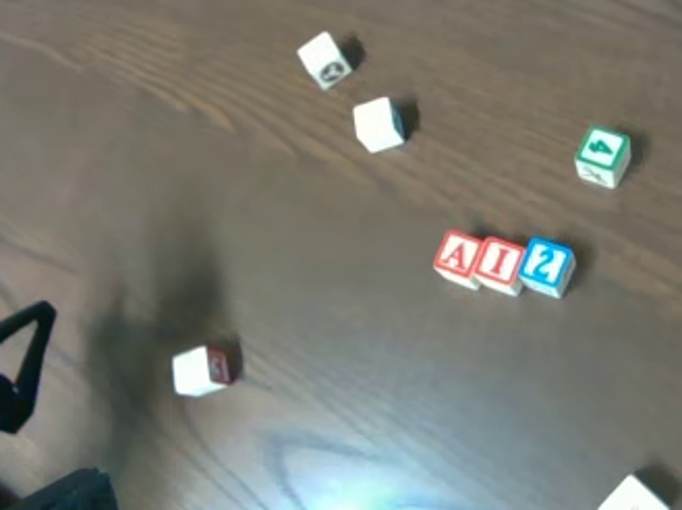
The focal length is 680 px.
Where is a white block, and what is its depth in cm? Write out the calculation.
Pixel: (380, 129)
Endpoints: (370, 101), (385, 149)
Span in pixels = sqrt((385 - 370)**2 + (149 - 101)**2) = 50 px
Physical span ~ 3.9 cm
Depth = focal length * physical span / span in pixels = 680 * 3.9 / 50 = 53.0 cm
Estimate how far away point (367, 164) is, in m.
0.563
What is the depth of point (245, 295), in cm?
56.5
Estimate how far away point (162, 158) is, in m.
0.636
